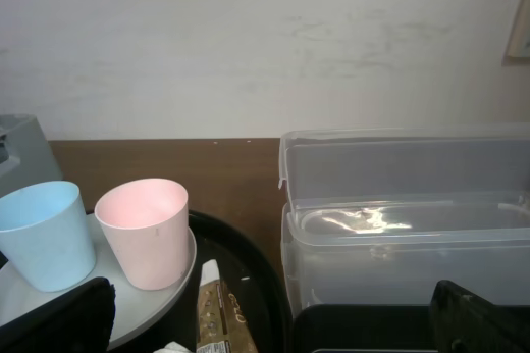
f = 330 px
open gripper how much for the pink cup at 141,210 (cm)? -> Approximately 6.6 cm.
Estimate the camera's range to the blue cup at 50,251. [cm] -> It's about 28.4 cm away.
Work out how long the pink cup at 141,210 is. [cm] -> About 10.1 cm, I think.
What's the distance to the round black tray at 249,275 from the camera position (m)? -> The round black tray at 249,275 sits about 0.322 m away.
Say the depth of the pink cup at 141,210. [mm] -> That's 318 mm.
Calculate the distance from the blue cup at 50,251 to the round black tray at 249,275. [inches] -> I get 7.0 in.
